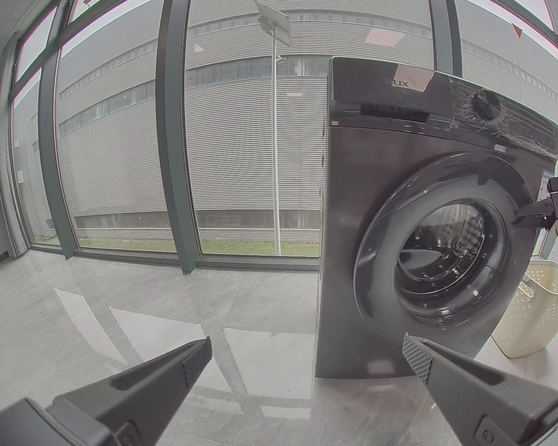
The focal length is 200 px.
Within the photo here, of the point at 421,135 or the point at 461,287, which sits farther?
the point at 461,287

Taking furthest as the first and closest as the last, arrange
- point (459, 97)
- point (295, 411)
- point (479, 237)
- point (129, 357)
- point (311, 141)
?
point (311, 141)
point (129, 357)
point (295, 411)
point (479, 237)
point (459, 97)

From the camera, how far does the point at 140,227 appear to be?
135.1cm

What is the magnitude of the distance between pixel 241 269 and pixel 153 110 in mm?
1108

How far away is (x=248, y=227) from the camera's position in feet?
4.04

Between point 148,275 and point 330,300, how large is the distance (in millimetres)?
1275

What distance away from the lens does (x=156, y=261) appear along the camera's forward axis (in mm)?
1341

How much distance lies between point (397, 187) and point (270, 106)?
90.1cm

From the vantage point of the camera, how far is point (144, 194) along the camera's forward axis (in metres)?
1.25

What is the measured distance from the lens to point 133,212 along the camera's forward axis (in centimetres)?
132.0

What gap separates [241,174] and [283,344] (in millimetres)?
881

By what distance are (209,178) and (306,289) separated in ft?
2.72

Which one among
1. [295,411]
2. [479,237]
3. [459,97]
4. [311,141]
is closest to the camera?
[459,97]

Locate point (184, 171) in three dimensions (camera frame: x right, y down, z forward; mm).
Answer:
(-550, -300, 1133)

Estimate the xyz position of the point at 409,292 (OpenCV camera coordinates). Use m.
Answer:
(0.333, 0.176, 0.441)

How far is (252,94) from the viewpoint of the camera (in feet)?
3.22

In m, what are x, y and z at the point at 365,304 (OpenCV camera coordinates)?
(0.188, 0.179, 0.402)

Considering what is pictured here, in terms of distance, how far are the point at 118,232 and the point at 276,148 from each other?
137.4 cm

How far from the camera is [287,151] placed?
1056mm

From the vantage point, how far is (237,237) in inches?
49.76

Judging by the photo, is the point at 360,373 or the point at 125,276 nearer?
the point at 360,373

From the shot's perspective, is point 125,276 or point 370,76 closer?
point 370,76

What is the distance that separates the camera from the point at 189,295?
3.311ft
